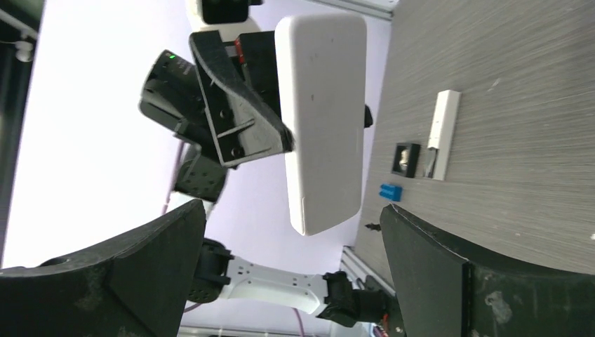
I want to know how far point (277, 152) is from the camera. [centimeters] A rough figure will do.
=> 18
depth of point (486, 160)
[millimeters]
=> 423
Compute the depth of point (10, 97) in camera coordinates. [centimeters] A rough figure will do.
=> 191
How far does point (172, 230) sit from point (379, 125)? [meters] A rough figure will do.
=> 0.77
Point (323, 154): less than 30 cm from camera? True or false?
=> true
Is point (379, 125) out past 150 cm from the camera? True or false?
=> false
